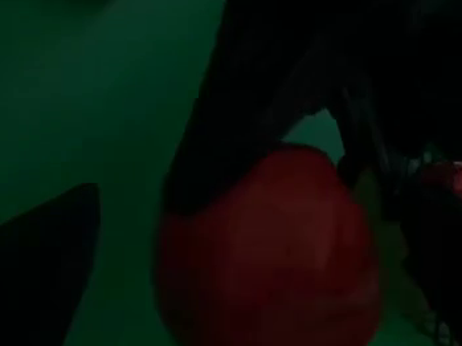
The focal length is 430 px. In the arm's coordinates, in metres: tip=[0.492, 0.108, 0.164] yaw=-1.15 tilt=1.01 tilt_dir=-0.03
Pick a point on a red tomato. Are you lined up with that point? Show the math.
Red tomato: at (269, 281)
Spot straight below the gripper: (240, 205)
Offset right in the image ≈ 0.011 m
Offset up in the image ≈ -0.018 m
Image right, in the arm's axes = (cos(yaw), sin(yaw)) = (cos(-1.15), sin(-1.15)) = (0.408, -0.913)
Image up, in the arm's axes = (-sin(yaw), cos(yaw)) = (0.913, 0.408)
Move = offset right × image right + offset up × image up = 0.011 × (0.408, -0.913) + (-0.018) × (0.913, 0.408) = (-0.012, -0.017) m
New position = tip + move = (0.492, 0.108) + (-0.012, -0.017) = (0.480, 0.091) m
Length of the move = √((-0.012)² + (-0.017)²) = 0.021 m
Lined up (within 0.02 m)? 0.021 ≥ 0.02, so no
